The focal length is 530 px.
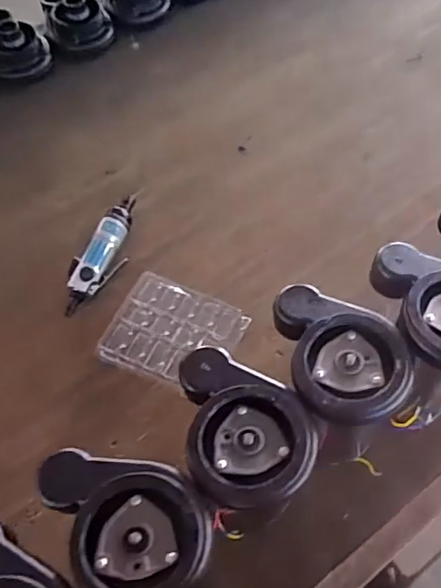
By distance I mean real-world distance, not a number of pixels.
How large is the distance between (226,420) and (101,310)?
0.366m

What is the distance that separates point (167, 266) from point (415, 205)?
405 millimetres

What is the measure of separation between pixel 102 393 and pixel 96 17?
757 mm

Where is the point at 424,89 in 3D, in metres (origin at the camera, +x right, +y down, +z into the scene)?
(0.364, -0.351, 0.966)

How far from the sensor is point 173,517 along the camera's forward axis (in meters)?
0.442

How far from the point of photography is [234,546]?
0.587m

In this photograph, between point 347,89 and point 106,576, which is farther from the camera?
point 347,89

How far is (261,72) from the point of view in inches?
40.37

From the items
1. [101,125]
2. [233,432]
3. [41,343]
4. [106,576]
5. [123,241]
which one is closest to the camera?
[106,576]

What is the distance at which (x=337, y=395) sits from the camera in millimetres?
489

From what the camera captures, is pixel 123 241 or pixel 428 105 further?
pixel 428 105

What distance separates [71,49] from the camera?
1103 millimetres

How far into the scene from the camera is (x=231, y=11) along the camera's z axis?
114.6 centimetres

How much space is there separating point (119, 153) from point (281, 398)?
68.7 centimetres

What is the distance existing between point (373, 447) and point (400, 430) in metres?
0.040

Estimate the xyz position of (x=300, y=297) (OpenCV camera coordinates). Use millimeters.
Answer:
(89, 8, 572)

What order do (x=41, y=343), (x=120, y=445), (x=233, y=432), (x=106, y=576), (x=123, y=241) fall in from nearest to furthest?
(x=106, y=576), (x=233, y=432), (x=120, y=445), (x=123, y=241), (x=41, y=343)

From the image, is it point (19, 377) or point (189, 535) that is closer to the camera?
point (189, 535)

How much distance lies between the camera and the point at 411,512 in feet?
1.905

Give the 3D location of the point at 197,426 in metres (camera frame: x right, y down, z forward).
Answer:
(-0.020, 0.127, 0.487)

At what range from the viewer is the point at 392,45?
1081mm

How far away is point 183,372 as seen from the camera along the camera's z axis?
527mm

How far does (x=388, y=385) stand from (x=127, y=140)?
0.732 m
